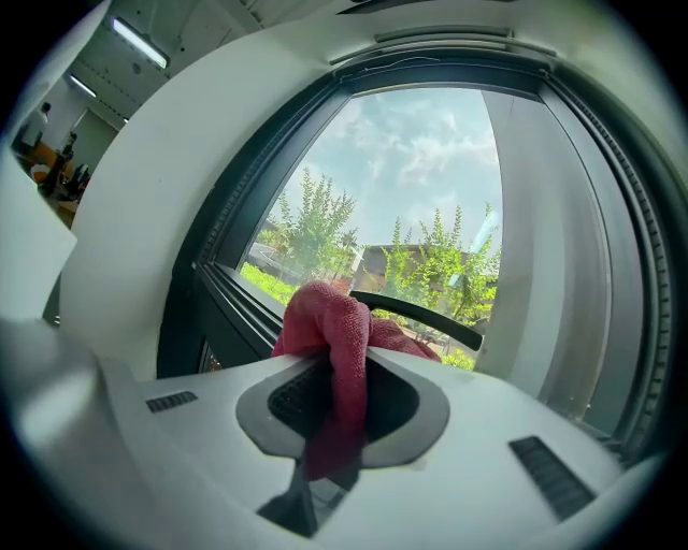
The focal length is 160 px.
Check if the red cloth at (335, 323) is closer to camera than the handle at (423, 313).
Yes
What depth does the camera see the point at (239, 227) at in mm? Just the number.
316
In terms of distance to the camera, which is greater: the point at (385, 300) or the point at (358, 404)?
point at (385, 300)
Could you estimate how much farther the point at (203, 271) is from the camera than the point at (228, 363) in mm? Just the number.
74
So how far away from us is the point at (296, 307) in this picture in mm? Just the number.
105
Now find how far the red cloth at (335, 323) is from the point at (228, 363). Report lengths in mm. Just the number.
172
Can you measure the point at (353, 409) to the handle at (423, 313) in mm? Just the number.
91
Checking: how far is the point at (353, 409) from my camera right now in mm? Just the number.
73
